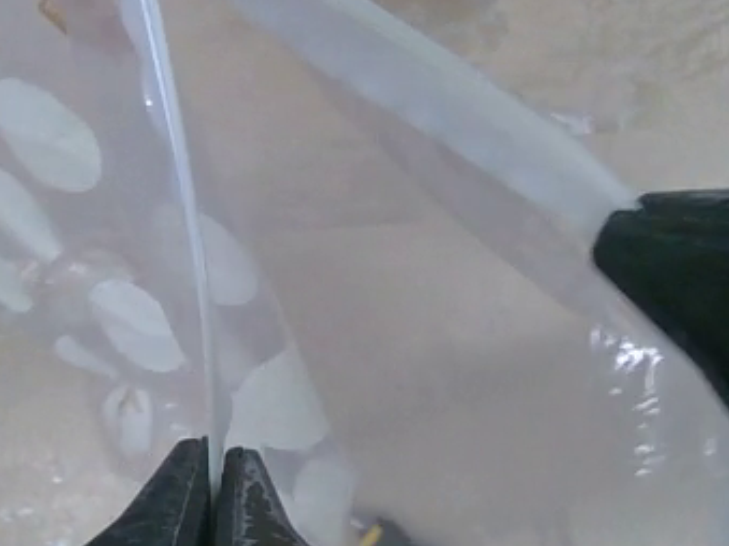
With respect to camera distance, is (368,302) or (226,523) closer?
(226,523)

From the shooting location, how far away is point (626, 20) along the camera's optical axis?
43.7 cm

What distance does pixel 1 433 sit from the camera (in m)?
0.42

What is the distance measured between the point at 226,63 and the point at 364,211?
97mm

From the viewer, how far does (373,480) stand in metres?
0.41

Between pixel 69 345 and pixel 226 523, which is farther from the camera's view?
pixel 69 345

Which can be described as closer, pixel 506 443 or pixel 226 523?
pixel 226 523

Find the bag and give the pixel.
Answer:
[54, 216]

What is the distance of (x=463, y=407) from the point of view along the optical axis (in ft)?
1.37

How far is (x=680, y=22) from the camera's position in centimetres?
43.7

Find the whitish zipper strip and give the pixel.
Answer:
[420,76]

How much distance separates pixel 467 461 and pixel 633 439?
7.2 cm

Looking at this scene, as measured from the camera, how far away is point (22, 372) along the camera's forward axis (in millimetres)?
422

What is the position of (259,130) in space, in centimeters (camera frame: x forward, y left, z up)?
(43.4, 5.0, 6.7)

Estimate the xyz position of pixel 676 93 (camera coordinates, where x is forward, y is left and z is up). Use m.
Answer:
(0.433, -0.137, 0.080)

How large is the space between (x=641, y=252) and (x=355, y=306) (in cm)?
25.9

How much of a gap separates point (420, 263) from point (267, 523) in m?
0.33

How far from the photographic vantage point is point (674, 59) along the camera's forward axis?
0.43 m

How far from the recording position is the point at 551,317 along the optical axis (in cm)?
42.1
